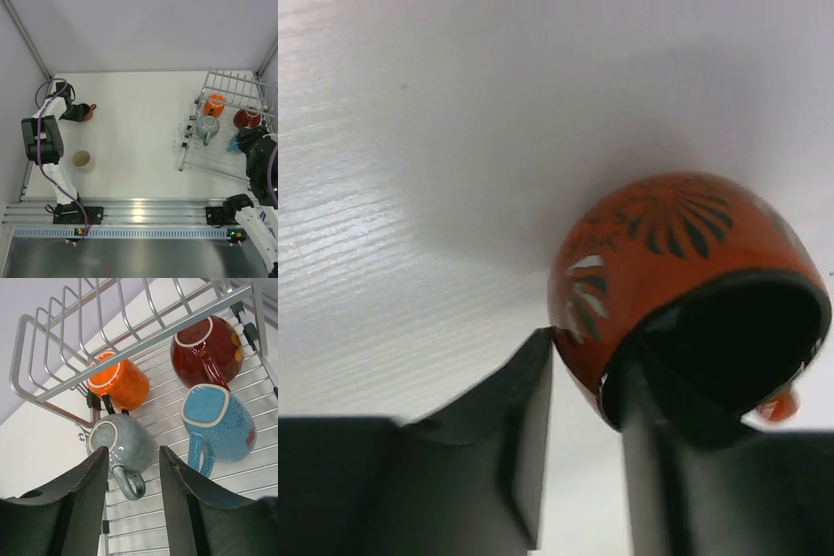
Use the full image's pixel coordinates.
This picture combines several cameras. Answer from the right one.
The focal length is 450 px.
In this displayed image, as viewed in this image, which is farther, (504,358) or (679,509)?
(504,358)

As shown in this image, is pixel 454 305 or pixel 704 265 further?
pixel 454 305

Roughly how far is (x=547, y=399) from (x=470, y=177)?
6.8 centimetres

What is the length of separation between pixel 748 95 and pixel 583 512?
0.918 feet

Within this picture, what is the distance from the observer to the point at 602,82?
0.418ft

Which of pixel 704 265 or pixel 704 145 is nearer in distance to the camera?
pixel 704 265

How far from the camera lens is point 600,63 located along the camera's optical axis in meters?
0.12

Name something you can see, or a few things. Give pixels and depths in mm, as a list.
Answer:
- squat orange-red cup (668, 243): 112 mm

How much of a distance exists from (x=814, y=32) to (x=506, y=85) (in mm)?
98

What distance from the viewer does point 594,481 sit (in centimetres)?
28.3

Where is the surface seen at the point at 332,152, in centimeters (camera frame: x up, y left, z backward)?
(3.3, 5.8, -12.0)

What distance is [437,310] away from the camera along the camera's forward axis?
0.534 ft

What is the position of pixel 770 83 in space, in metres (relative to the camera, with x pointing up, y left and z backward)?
(0.063, -0.069, -0.142)

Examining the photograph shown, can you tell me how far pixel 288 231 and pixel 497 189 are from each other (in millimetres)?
60

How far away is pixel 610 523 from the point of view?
1.095ft

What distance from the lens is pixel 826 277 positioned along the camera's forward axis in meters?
0.22

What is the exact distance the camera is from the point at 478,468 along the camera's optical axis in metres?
0.05

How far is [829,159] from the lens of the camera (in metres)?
0.17
